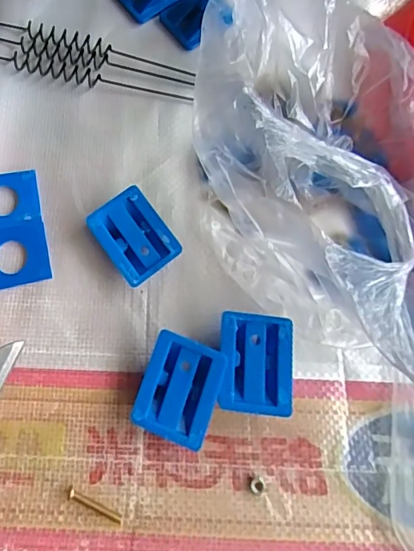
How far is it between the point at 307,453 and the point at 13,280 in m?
0.166

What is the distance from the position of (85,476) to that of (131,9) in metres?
0.269

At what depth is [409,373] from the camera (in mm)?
224

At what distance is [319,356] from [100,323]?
0.374ft

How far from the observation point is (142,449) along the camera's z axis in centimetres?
26.6

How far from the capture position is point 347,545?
0.283 metres

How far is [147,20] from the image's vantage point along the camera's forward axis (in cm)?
29.4

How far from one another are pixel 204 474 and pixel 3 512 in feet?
0.310

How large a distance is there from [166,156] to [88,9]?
0.395 ft

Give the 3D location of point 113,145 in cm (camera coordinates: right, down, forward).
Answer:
(-5.6, -7.9, 27.9)

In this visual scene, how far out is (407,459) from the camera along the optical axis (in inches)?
11.59

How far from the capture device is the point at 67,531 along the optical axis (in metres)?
0.256

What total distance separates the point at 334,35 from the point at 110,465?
0.247 metres

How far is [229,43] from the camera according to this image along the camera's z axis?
0.283 m

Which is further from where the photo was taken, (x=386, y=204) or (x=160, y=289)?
(x=160, y=289)

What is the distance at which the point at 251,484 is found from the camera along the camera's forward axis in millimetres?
276

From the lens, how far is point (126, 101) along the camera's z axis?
284 mm

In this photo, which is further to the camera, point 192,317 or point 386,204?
point 192,317

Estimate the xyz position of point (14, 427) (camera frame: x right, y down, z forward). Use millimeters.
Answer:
(-97, 70, 254)

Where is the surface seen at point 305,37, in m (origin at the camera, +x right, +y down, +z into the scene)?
(0.054, -0.131, 0.256)
